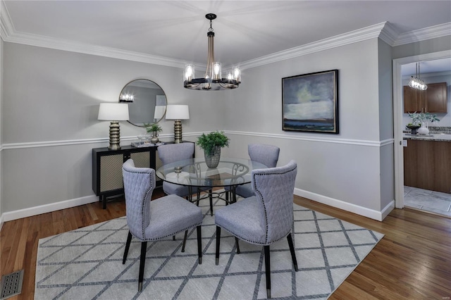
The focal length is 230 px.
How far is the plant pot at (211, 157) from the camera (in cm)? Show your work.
Opposite edges: (214, 147), (214, 168)
True span ≈ 25.1 cm
Span in the image = 168 - 147 = 21 px
Depth = focal length · true span / span in the image = 230 · 25.1 / 21 = 274.9 cm
